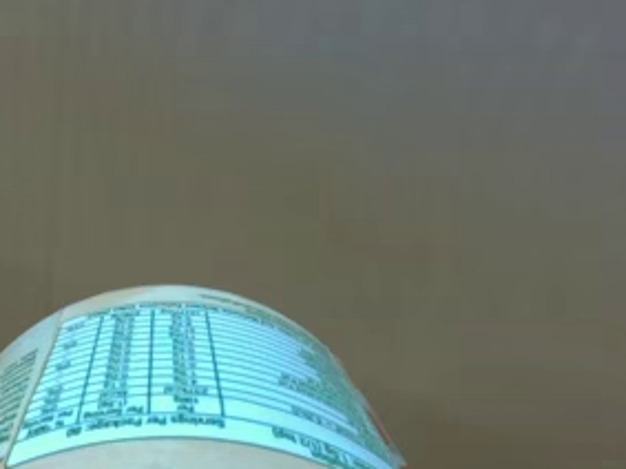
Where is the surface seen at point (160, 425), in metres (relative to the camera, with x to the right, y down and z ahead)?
(-0.015, 0.019, 0.068)

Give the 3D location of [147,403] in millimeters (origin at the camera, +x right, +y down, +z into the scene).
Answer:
(-17, 18, 72)

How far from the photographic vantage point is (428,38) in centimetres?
19.2

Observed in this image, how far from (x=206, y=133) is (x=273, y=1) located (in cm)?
4.3

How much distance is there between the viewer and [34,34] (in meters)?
0.199

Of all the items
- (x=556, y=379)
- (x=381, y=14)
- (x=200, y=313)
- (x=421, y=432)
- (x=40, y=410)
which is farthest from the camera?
(x=421, y=432)

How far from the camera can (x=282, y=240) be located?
23.3 centimetres

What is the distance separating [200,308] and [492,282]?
5.95 inches

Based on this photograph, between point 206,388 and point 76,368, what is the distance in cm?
1.7

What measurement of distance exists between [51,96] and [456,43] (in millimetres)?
114

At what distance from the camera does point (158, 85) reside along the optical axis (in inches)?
8.07

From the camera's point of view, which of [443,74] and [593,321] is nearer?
[443,74]

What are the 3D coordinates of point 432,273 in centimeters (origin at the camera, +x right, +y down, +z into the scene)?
(3.6, 1.2, 23.4)

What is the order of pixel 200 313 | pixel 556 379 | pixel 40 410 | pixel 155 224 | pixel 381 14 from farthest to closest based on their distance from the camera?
pixel 556 379 > pixel 155 224 > pixel 381 14 > pixel 200 313 > pixel 40 410

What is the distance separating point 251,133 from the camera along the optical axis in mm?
212

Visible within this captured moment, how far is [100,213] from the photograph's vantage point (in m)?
0.233

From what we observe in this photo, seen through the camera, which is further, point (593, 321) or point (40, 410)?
point (593, 321)

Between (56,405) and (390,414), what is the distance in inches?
8.43

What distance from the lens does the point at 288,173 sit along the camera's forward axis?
21.8 cm

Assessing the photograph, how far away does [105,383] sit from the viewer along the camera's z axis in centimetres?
7.6

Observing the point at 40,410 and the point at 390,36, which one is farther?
the point at 390,36

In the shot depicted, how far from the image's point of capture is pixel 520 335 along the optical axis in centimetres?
24.5

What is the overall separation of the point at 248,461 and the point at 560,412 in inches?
8.67
